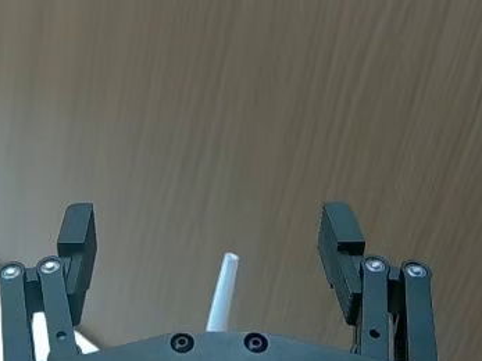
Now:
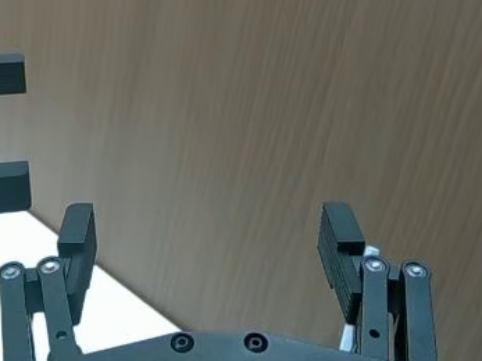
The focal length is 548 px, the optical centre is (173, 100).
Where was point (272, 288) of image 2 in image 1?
[172, 298]
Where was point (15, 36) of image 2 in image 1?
out of view
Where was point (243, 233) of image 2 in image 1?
[142, 241]
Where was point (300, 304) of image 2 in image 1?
[199, 315]
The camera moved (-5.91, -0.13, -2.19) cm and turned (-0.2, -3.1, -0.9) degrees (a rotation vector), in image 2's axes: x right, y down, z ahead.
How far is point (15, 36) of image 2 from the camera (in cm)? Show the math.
In image 1: out of view, so can't triangulate
Estimated depth ≈ 60.4 cm
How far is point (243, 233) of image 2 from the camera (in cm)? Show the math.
In image 1: (142, 241)
Lens distortion: small
Without the rotation = (142, 241) rotated by (0.2, 3.1, 0.9) degrees = (170, 238)
Parallax in x = 170 - 243 = -73 px
Pixels from centre = 170 - 173 = -3 px
Depth = (focal length * move right - pixels from centre * move ahead) / parallax = (548 * (-5.91) - (-3) * (-2.19)) / (-73) = (-3238.68 - 6.57) / (-73) = -3245.25 / (-73) = 44.5 cm
